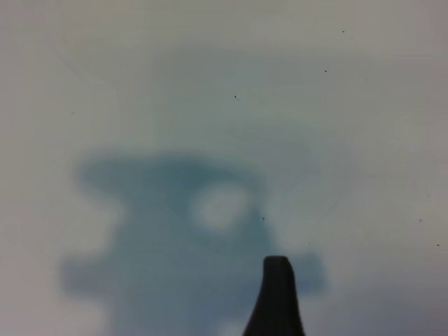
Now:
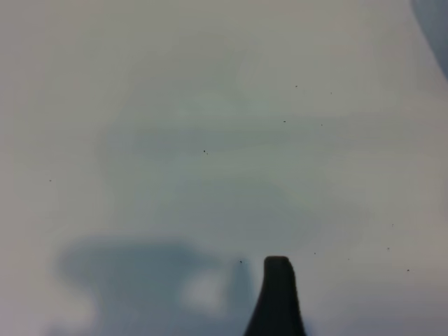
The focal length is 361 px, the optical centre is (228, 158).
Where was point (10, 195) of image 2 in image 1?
[24, 145]
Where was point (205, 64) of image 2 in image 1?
[239, 18]
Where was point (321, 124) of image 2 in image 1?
[360, 100]
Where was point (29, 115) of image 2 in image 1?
[46, 60]
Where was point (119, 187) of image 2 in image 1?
[136, 149]
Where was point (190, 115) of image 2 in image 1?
[217, 76]
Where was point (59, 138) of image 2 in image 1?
[77, 88]
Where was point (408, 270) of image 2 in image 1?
[431, 268]
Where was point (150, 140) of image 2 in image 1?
[173, 100]
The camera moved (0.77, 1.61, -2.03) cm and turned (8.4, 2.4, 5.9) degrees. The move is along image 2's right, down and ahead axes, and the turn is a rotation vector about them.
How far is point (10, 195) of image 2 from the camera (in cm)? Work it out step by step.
Match in image 1: (24, 145)
Lens distortion: small
Corrected for the turn = (24, 145) rotated by (-8.4, -2.4, -5.9) degrees = (4, 221)
Shift in y = 221 − 195 = 26 px
Pixels from centre = 221 − 158 = 63 px
Depth = (focal length × move down − pixels from centre × move ahead) ÷ shift = (361 × 1.61 − 63 × (-2.03)) ÷ 26 = (581.21 − (-127.89)) ÷ 26 = 709.1 ÷ 26 = 27.3 cm
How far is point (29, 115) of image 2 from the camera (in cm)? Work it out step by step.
Match in image 1: (46, 60)
Lens distortion: small
Corrected for the turn = (46, 60) rotated by (-8.4, -2.4, -5.9) degrees = (25, 133)
Shift in y = 133 − 115 = 18 px
Pixels from centre = 133 − 158 = -25 px
Depth = (focal length × move down − pixels from centre × move ahead) ÷ shift = (361 × 1.61 − (-25) × (-2.03)) ÷ 18 = (581.21 − 50.75) ÷ 18 = 530.46 ÷ 18 = 29.5 cm
